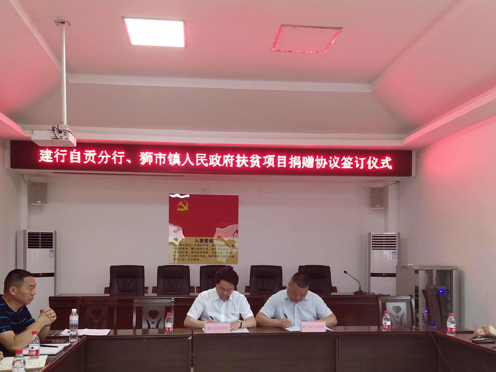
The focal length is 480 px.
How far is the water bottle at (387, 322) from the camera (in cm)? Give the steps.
Edge pixels: (386, 310), (386, 331)
True size ≈ 17.9 cm
Size in pixels = 331 - 310 = 21 px
Distance = focal length · true size / size in pixels = 480 · 17.9 / 21 = 409.1 cm
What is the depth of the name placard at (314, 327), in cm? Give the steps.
Edge pixels: (300, 326), (326, 326)
True size ≈ 21.2 cm
Size in pixels = 326 - 300 = 26 px
Distance = focal length · true size / size in pixels = 480 · 21.2 / 26 = 391.4 cm
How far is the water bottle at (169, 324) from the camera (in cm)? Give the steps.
Edge pixels: (168, 312), (168, 333)
True size ≈ 17.9 cm
Size in pixels = 333 - 312 = 21 px
Distance = focal length · true size / size in pixels = 480 · 17.9 / 21 = 409.1 cm
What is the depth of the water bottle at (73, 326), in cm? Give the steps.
Edge pixels: (73, 308), (73, 344)
True size ≈ 27.1 cm
Size in pixels = 344 - 308 = 36 px
Distance = focal length · true size / size in pixels = 480 · 27.1 / 36 = 361.3 cm
